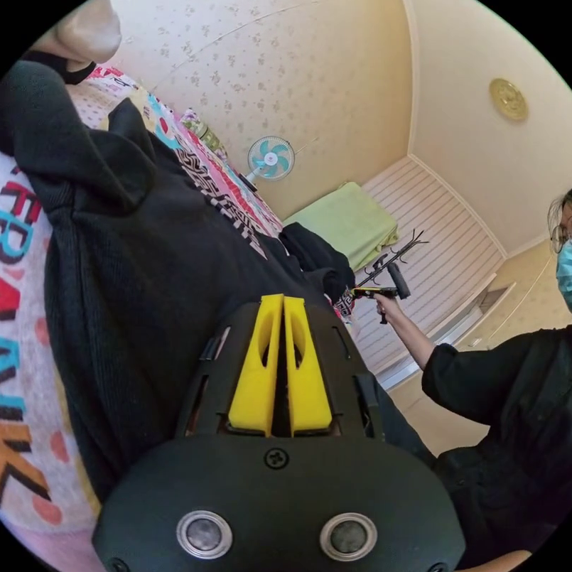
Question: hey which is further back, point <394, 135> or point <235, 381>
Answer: point <394, 135>

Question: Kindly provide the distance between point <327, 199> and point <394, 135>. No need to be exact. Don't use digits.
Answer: one hundred fifty-one centimetres

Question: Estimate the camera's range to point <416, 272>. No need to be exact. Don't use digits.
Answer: two hundred thirty-eight centimetres

